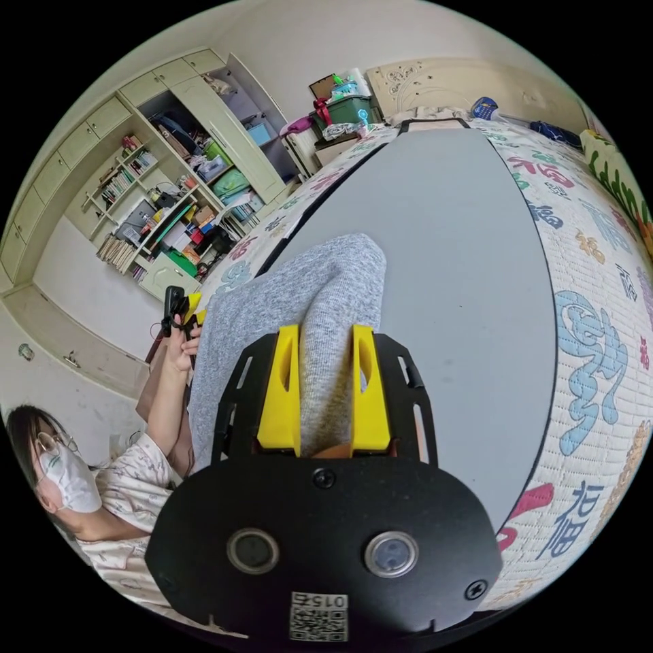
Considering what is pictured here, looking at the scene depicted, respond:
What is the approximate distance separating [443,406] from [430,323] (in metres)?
0.086

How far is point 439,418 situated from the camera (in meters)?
0.143

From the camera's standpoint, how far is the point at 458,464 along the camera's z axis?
118 mm

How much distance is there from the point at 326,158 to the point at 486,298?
225.6 centimetres

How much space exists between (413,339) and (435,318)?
0.109 ft

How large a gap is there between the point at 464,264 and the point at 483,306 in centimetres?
6.3

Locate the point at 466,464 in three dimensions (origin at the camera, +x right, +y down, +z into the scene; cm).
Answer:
(12.2, 11.3, 11.3)

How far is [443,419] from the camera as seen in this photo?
0.141 meters

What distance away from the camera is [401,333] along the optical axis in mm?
198

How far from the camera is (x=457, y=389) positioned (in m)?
0.146

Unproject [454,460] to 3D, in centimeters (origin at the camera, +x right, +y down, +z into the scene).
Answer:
(11.2, 11.0, 12.1)

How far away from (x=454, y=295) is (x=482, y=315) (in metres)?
0.039

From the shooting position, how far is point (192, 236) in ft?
6.941

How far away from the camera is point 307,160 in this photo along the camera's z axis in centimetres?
183.9

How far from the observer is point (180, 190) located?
166.4cm

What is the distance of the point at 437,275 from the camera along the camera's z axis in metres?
0.206

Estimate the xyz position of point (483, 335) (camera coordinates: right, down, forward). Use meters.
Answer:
(0.158, 0.003, 0.152)

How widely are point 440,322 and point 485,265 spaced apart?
0.338 ft
